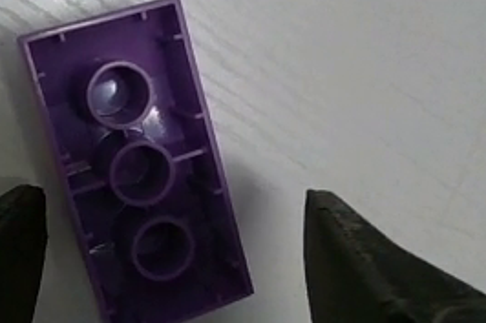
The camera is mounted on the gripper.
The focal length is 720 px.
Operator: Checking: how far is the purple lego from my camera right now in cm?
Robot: 14.2 cm
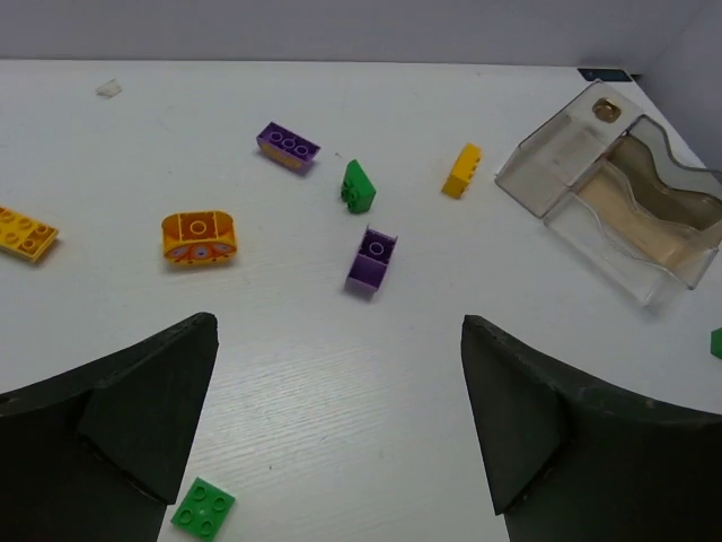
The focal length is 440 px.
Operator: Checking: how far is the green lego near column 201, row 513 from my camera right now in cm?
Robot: 30.9 cm
